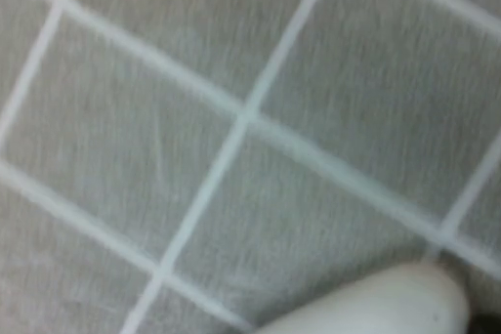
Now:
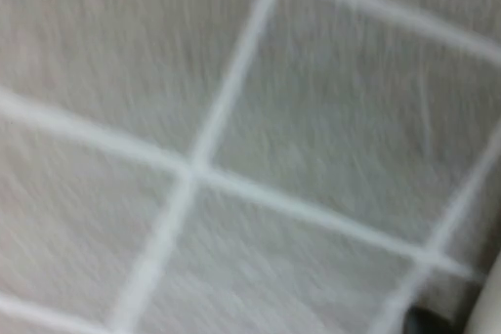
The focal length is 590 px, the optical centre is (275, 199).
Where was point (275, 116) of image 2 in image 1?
[83, 153]
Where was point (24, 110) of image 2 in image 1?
out of view
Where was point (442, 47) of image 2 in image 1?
[210, 120]
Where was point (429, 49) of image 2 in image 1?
[199, 120]
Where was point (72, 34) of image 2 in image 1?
out of view
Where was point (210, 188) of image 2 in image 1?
[28, 200]
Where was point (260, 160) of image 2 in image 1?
[67, 184]
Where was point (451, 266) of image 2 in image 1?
[210, 303]
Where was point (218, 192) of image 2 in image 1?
[34, 204]
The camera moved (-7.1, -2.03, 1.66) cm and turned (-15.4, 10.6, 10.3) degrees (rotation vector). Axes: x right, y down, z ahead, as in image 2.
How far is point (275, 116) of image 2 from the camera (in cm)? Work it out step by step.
In image 1: (83, 153)
Lens distortion: small
Corrected for the turn = (83, 153) rotated by (15.4, -10.6, -10.3) degrees = (-83, 27)
Disparity in x = -83 - 275 = -358 px
Pixels from centre = -83 - 275 = -358 px
Depth = (focal length * move right - pixels from centre * move ahead) / disparity = (590 * (-7.1) - (-358) * 1.66) / (-358) = (-4189 - (-594.28)) / (-358) = -3594.72 / (-358) = 10.0 cm
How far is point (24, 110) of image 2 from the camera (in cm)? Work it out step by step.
In image 1: out of view, so can't triangulate
Depth by eye ~ 9.8 cm
